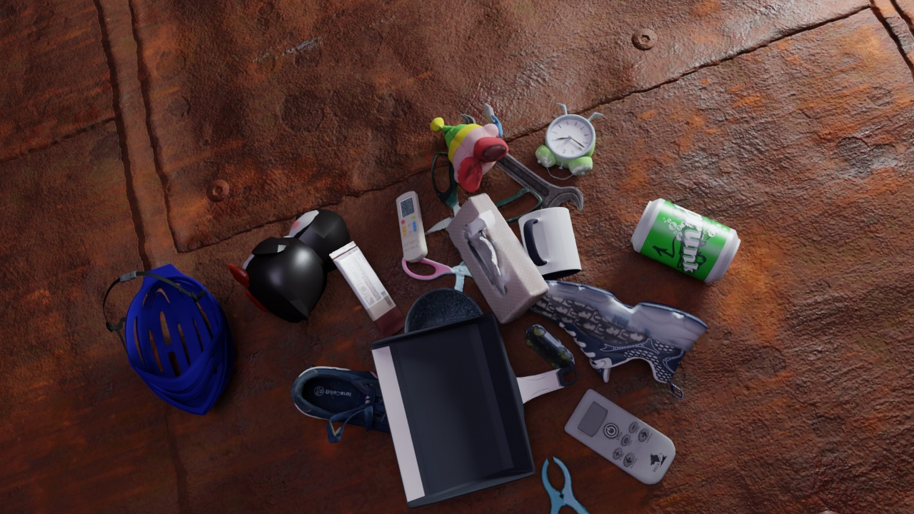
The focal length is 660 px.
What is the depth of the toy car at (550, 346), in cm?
99.1
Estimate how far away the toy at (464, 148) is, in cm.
105.5
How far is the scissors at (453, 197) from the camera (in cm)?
107.1
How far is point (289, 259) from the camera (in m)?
0.965
